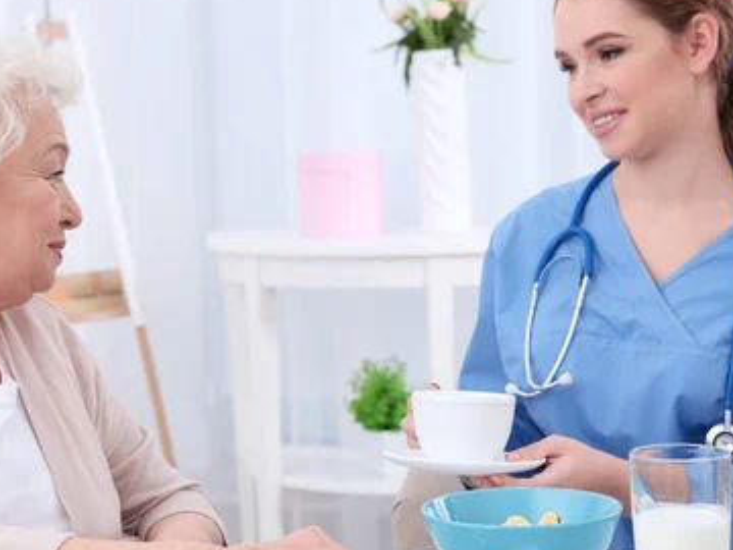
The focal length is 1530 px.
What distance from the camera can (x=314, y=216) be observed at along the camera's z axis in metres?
2.76

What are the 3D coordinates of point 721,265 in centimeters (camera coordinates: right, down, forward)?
(39, -1, 171)

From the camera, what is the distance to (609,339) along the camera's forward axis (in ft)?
5.67

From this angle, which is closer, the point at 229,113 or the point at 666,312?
the point at 666,312

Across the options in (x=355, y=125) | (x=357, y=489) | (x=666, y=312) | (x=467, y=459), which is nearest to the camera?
(x=467, y=459)

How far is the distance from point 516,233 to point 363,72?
154cm

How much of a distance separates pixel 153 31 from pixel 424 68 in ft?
3.28

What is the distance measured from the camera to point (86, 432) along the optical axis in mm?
1598

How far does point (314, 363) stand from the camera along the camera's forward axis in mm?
3461

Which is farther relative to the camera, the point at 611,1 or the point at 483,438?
the point at 611,1

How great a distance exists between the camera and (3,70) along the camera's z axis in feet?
4.96

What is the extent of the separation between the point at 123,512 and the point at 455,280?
3.42 feet

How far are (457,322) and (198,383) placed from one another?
69 cm

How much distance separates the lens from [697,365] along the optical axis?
1666 millimetres

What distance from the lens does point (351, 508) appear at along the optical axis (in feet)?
11.5

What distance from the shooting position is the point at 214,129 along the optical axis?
356 centimetres

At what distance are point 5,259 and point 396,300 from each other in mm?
1933

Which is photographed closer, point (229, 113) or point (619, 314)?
point (619, 314)

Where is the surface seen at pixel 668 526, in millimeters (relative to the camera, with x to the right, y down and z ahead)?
(227, 189, 1166)

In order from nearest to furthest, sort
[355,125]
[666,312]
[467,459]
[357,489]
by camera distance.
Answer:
[467,459], [666,312], [357,489], [355,125]

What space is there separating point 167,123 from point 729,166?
2.01 meters

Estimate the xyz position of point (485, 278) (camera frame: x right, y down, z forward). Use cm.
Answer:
(15, 0, 190)

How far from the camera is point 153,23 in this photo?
3545 millimetres
